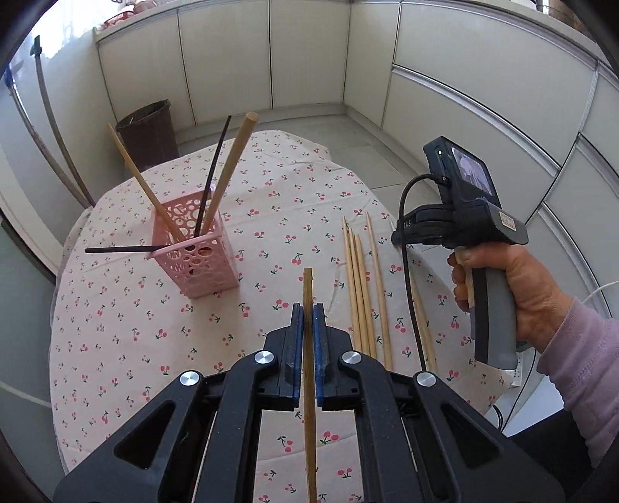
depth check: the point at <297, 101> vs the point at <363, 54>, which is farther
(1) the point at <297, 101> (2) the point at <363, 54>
(1)
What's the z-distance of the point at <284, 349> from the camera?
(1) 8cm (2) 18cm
(1)
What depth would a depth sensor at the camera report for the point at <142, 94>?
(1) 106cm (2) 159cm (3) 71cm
(3)
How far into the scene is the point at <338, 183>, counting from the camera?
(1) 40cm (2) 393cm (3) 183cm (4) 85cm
(1)
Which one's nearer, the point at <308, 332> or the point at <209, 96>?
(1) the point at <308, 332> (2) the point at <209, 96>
(1)
